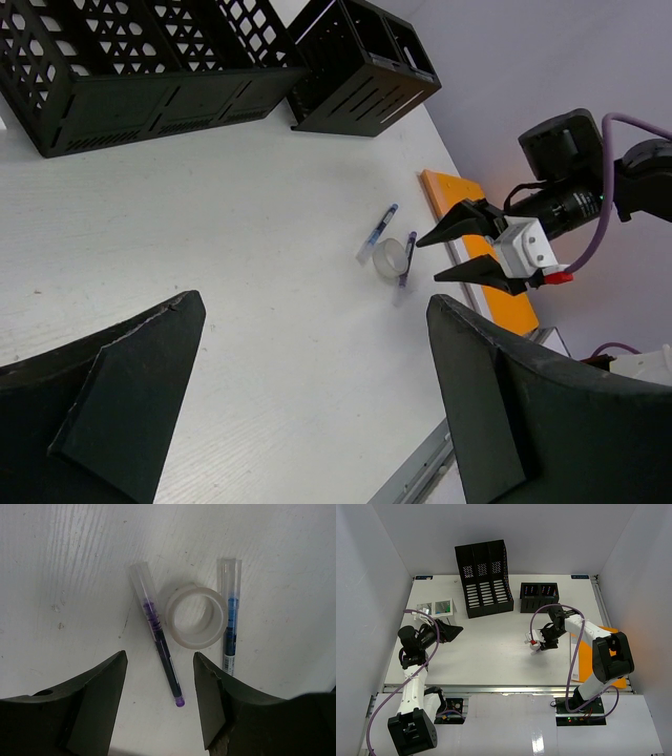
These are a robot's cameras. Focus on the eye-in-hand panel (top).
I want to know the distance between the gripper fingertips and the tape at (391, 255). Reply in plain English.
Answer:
Estimated at 0.415 m.
